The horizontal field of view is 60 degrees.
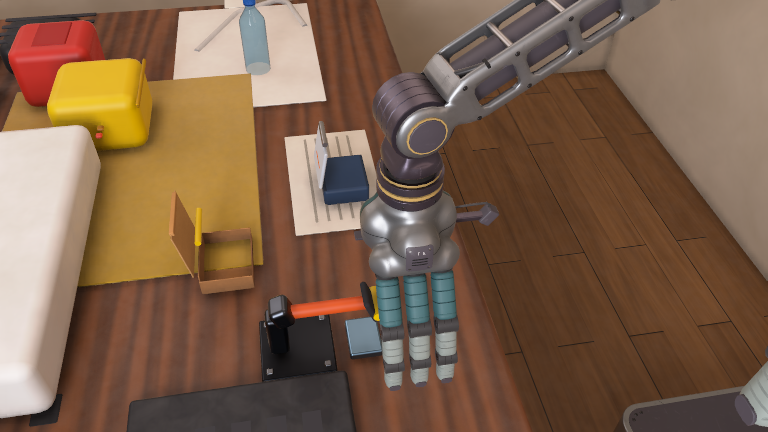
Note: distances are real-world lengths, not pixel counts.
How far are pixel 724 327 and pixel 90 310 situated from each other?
1.91 metres

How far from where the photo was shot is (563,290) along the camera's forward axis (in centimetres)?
225.4

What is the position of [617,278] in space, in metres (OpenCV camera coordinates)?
(0.812, 0.217, 2.296)

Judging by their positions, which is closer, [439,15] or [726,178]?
[726,178]

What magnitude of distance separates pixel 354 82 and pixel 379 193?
1052mm

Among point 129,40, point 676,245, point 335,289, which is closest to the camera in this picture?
point 335,289

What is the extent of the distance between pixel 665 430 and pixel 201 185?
124.0 cm

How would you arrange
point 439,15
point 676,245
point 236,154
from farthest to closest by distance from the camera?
1. point 439,15
2. point 676,245
3. point 236,154

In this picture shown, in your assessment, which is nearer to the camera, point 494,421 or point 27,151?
point 494,421

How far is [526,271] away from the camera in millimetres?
2313

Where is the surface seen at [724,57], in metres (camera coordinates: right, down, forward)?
(1.232, -0.573, 2.387)

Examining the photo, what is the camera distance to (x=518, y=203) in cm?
256.2

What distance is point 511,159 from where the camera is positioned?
2753mm

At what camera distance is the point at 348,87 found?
1.79 meters

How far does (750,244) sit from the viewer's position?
93.00 inches

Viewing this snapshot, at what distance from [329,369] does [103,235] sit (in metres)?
0.58

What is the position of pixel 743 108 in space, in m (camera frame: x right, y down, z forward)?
(1.263, -0.378, 2.319)

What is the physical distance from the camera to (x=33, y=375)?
3.347 feet

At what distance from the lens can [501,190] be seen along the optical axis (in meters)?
2.61

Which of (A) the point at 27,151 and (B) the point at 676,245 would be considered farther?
(B) the point at 676,245

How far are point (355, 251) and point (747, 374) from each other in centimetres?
141.4

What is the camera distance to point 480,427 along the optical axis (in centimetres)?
108.3

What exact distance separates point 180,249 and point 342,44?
3.208 ft
